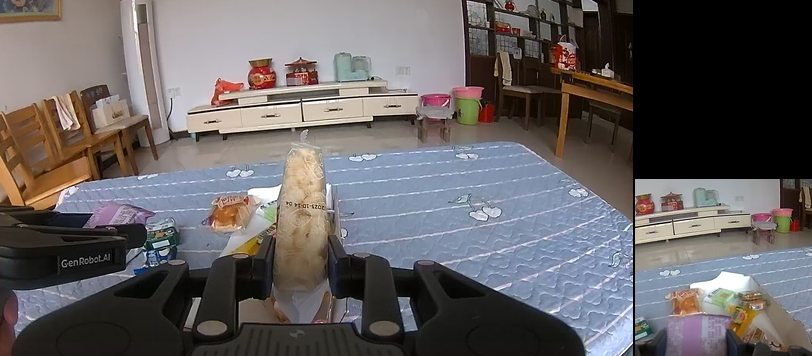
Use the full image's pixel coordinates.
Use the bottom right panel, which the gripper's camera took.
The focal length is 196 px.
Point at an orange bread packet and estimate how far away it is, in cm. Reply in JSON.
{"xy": [685, 303], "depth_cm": 39.8}
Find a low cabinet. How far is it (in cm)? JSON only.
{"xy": [672, 228], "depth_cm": 240.4}
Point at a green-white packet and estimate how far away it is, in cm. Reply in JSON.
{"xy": [636, 330], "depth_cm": 34.8}
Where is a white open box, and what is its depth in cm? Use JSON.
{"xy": [753, 286], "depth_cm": 45.1}
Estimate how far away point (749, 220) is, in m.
2.533
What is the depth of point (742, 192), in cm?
249.7
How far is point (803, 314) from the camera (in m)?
0.376
